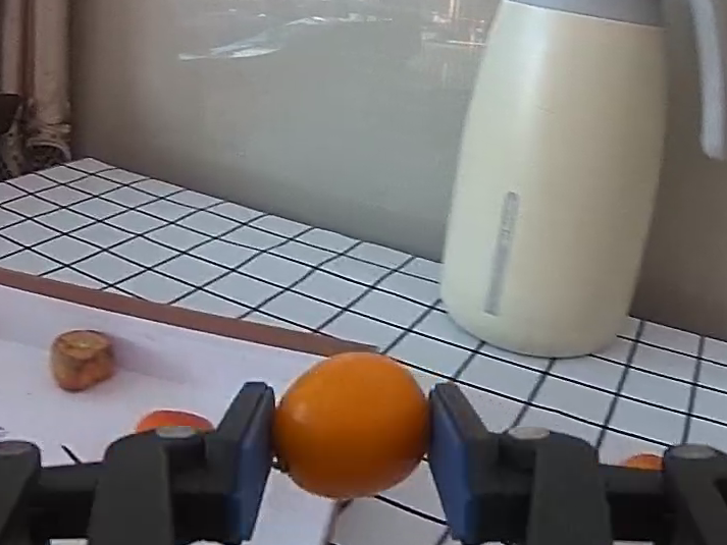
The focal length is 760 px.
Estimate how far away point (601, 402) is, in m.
0.427
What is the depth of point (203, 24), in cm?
70.9
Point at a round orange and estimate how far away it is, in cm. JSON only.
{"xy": [350, 423], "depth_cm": 12.5}
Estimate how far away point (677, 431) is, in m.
0.401
